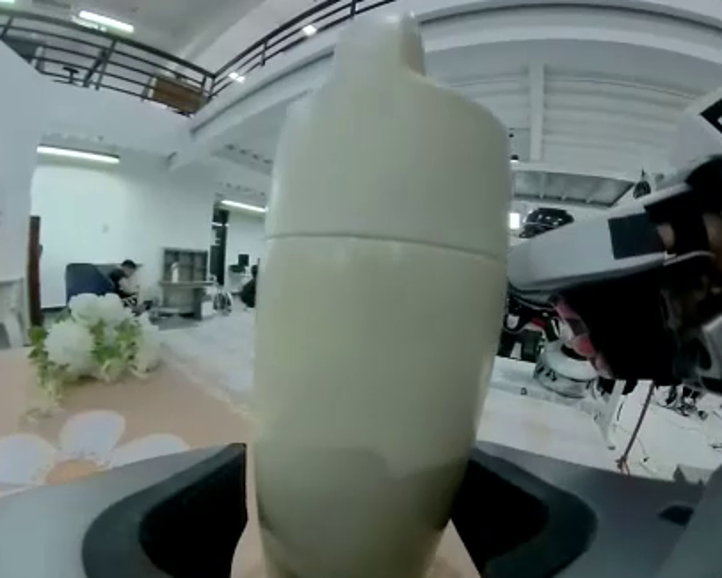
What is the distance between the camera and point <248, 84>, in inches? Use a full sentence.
The camera sees point <248, 84> at a depth of 86.4in.
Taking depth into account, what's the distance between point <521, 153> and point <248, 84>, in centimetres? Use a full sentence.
The 3D distance between point <521, 153> and point <248, 84> comes to 289.2cm.
